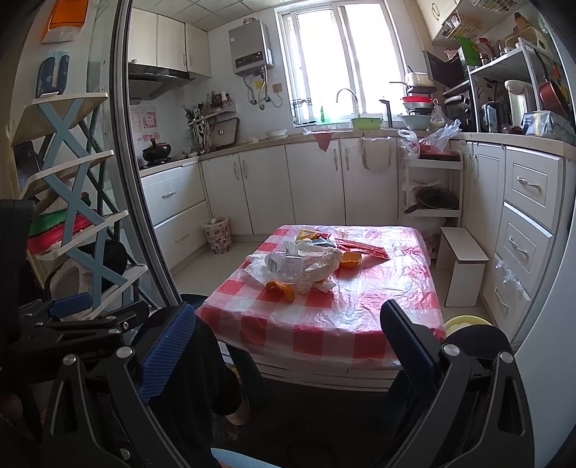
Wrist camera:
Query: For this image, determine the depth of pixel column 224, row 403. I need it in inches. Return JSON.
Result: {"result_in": 16.9}
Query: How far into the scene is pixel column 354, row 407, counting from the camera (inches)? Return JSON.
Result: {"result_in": 21.0}
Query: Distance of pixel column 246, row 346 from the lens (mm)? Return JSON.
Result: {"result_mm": 412}
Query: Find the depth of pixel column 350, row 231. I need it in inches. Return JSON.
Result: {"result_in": 30.2}
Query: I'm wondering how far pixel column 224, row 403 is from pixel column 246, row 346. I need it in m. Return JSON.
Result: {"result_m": 0.205}
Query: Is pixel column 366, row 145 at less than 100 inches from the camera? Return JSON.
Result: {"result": true}
